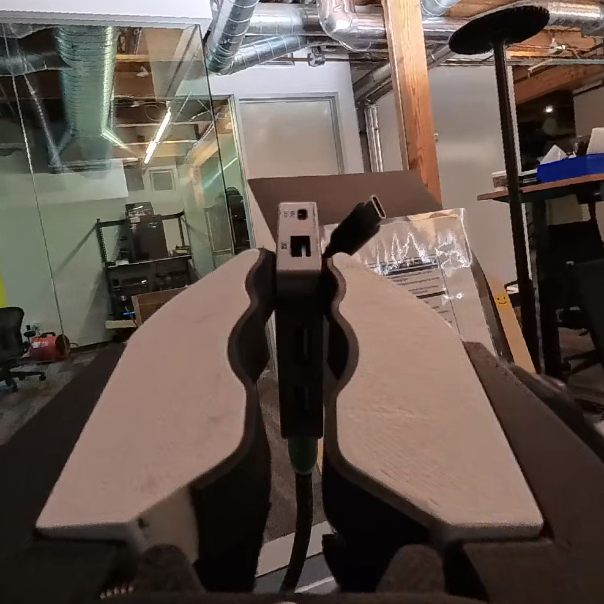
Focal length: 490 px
Depth reading at the surface at (x=32, y=483) (centimetres)? Tell me briefly.
=> Maybe 7 cm.
Estimate the camera's range to the surface at (x=14, y=459). [centimetres] Tell me briefly.
=> 7 cm or so.
What distance is the surface at (x=493, y=451) from the camera at (centimetres)? Tell me briefly.
=> Around 7 cm.
If you measured straight from the surface at (x=136, y=33) to the surface at (x=493, y=451) with a ruler, what would you get (centimetres)? Tell me briefly.
=> About 434 cm apart.
What's the distance from my viewpoint to the surface at (x=339, y=163) (centimetres)? Tell me briefly.
=> About 461 cm.
